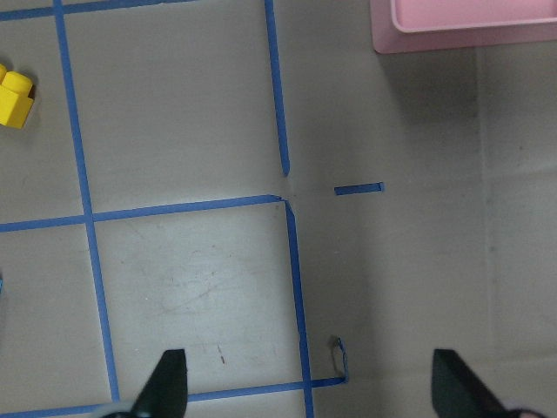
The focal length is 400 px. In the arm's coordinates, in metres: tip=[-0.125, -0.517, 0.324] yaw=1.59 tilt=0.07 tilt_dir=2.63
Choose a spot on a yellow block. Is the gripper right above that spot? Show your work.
Yellow block: pixel (13, 97)
Spot straight below the gripper: (283, 243)
Offset right in the image ≈ -0.292 m
Offset up in the image ≈ 0.174 m
Image right, in the arm's axes = (cos(yaw), sin(yaw)) = (cos(1.59), sin(1.59)) = (-0.019, 1.000)
Image up, in the arm's axes = (-sin(yaw), cos(yaw)) = (-1.000, -0.019)
Move = offset right × image right + offset up × image up = -0.292 × (-0.019, 1.000) + 0.174 × (-1.000, -0.019) = (-0.168, -0.295) m
Target = tip + move = (-0.125, -0.517) + (-0.168, -0.295) = (-0.293, -0.812) m
Distance to move = √((-0.168)² + (-0.295)²) = 0.339 m
Lined up (within 0.02 m)? 0.339 ≥ 0.02, so no
